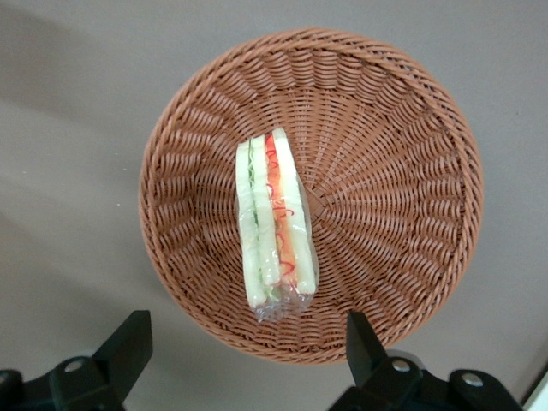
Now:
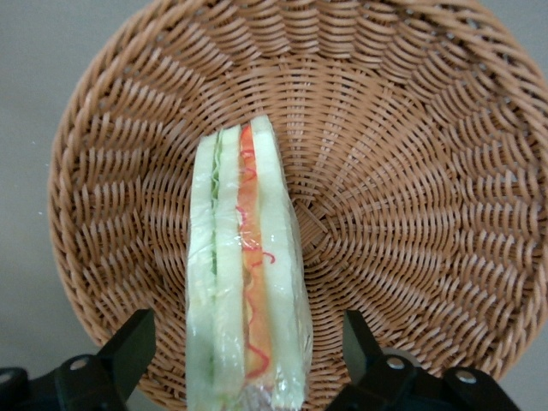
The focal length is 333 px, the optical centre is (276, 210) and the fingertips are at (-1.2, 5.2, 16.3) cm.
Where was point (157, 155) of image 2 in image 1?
[206, 158]
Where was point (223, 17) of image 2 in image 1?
[254, 68]
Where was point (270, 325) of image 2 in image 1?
[294, 248]
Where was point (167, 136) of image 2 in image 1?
[213, 145]
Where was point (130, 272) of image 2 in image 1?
[187, 242]
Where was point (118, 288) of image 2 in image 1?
[181, 252]
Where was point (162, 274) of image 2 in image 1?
[208, 244]
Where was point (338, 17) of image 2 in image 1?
[325, 65]
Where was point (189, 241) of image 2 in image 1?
[238, 208]
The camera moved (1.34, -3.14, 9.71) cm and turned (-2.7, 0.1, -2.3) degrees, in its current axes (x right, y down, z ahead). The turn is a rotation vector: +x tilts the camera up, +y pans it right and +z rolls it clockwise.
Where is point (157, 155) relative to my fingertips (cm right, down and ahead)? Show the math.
In image 1: (206, 158)
Lens distortion: small
Corrected for the turn = (206, 158) rotated by (2.7, -0.1, 2.3) degrees = (207, 139)
Shift in x = 207 − 157 = 50 px
Pixels from centre = 207 − 276 = -69 px
Depth = (focal length × move right − pixels from centre × move ahead) ÷ shift = (333 × 1.34 − (-69) × 9.71) ÷ 50 = (446.22 − (-669.99)) ÷ 50 = 1116.21 ÷ 50 = 22.3 cm
Right of the camera = (x − centre x) × depth ÷ focal length = (157 − 276) × 22.3 ÷ 333 = -8.0 cm
Down from the camera = (y − centre y) × depth ÷ focal length = (155 − 210) × 22.3 ÷ 333 = -3.7 cm
From the fingertips = (right, down, depth) − fingertips = (-8.0, -3.7, 22.3) − (-1.2, 5.2, 16.3) = (-6.8, -8.9, 6.0) cm
Between the fingers? no
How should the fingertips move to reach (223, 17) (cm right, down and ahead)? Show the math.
In image 1: (254, 68)
Lens distortion: small
Corrected for the turn = (254, 68) rotated by (2.7, -0.1, 2.3) degrees = (259, 48)
Shift in x = 259 − 223 = 36 px
Pixels from centre = 259 − 276 = -17 px
Depth = (focal length × move right − pixels from centre × move ahead) ÷ shift = (333 × 1.34 − (-17) × 9.71) ÷ 36 = (446.22 − (-165.07)) ÷ 36 = 611.29 ÷ 36 = 17.0 cm
Right of the camera = (x − centre x) × depth ÷ focal length = (223 − 276) × 17.0 ÷ 333 = -2.7 cm
Down from the camera = (y − centre y) × depth ÷ focal length = (17 − 210) × 17.0 ÷ 333 = -9.9 cm
From the fingertips = (right, down, depth) − fingertips = (-2.7, -9.9, 17.0) − (-1.2, 5.2, 16.3) = (-1.5, -15.1, 0.7) cm
Between the fingers? no
